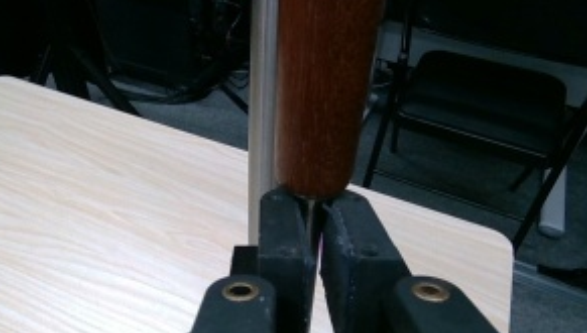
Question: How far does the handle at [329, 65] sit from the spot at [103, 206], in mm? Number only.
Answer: 462

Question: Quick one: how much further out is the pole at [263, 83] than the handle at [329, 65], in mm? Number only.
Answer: 84

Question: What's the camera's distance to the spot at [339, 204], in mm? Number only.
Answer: 101

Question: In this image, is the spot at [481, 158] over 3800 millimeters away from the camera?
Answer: no

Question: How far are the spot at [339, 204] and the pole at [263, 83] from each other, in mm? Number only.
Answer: 81

